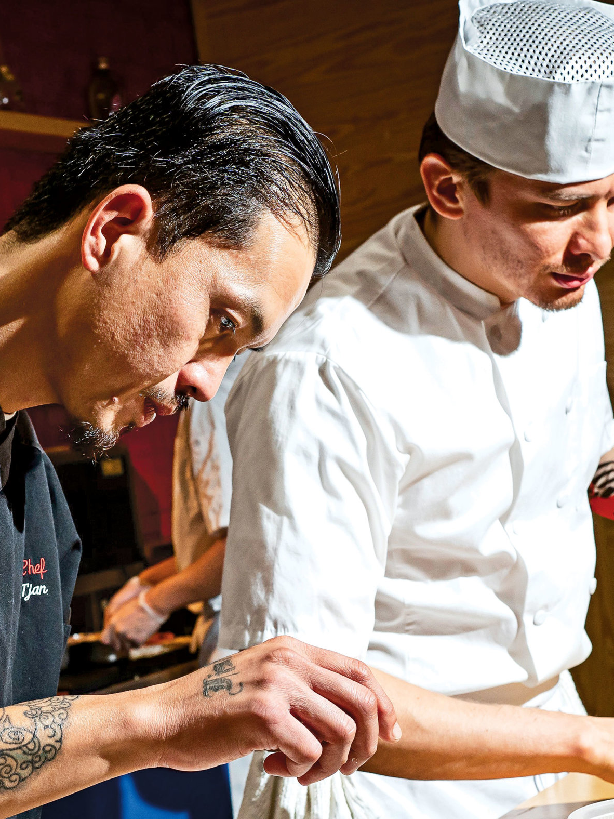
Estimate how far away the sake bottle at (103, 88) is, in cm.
536.3
